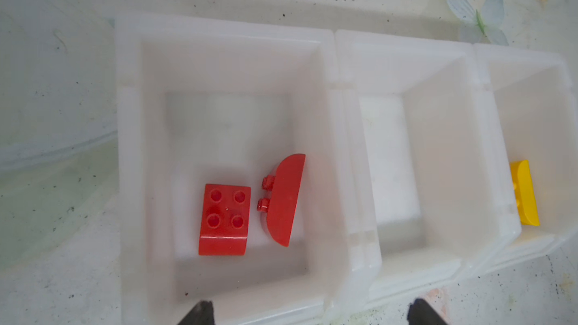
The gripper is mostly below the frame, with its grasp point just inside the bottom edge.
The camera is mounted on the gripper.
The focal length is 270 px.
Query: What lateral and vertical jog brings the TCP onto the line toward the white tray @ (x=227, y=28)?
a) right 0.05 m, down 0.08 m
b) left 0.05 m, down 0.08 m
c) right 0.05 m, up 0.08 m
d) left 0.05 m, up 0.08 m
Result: d
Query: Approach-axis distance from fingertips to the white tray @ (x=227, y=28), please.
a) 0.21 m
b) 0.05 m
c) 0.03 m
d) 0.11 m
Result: d
